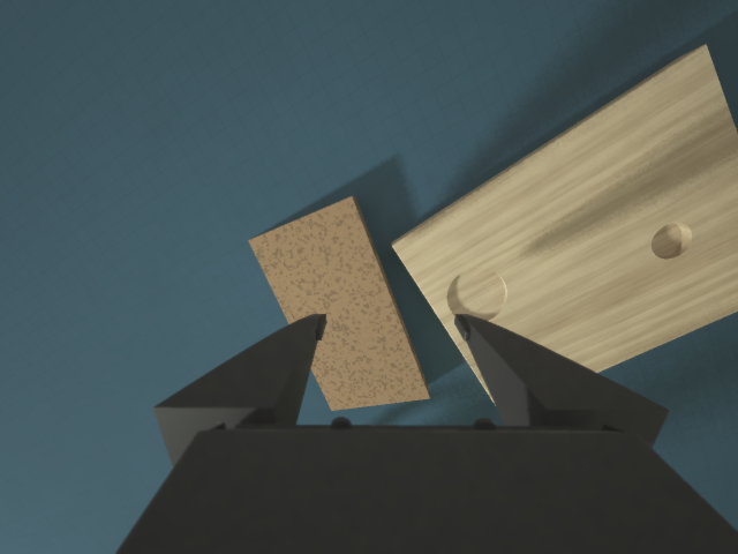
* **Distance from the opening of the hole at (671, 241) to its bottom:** 5 millimeters
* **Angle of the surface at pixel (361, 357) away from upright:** 79 degrees
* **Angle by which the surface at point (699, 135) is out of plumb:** 90 degrees
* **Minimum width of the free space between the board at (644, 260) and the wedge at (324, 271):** 11 millimeters
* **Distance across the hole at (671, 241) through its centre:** 19 millimeters
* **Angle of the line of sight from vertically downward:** 17 degrees
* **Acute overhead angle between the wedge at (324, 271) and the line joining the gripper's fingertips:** 69 degrees
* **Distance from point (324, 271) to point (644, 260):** 172 millimeters
